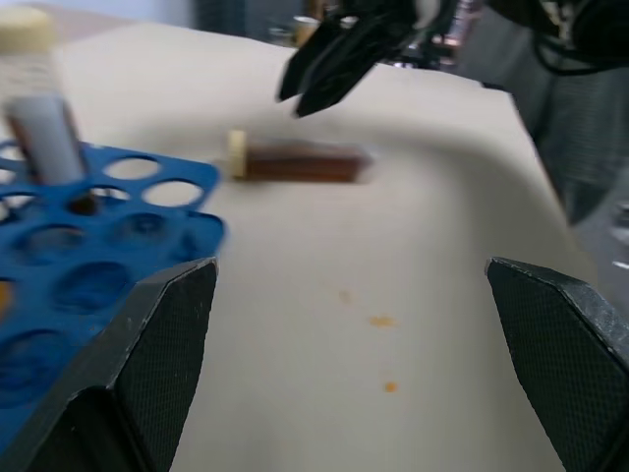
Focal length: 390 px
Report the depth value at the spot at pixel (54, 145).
0.185 metres

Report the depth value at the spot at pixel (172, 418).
0.070 metres

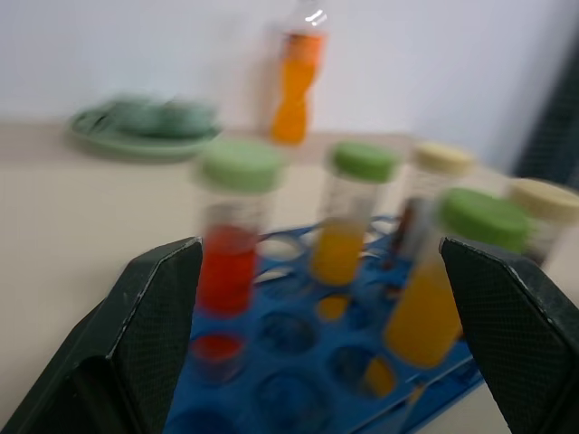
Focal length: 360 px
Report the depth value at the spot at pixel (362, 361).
0.154 metres

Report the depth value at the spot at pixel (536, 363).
0.063 metres

